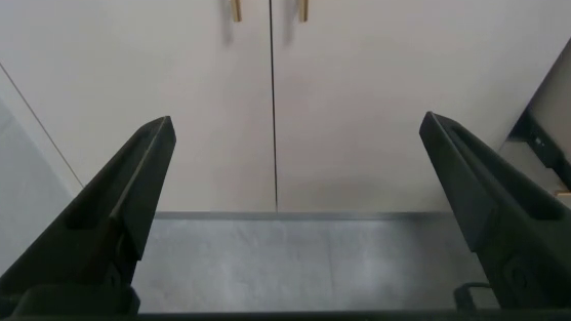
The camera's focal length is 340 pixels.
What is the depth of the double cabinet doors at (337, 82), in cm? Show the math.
True span ≈ 69.7 cm
Opposite edges: (13, 82), (540, 82)
Span in pixels = 540 - 13 = 527 px
Depth = focal length · true span / span in pixels = 340 · 69.7 / 527 = 45.0 cm
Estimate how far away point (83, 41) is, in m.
0.39
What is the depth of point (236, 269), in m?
0.68
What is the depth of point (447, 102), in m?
0.46
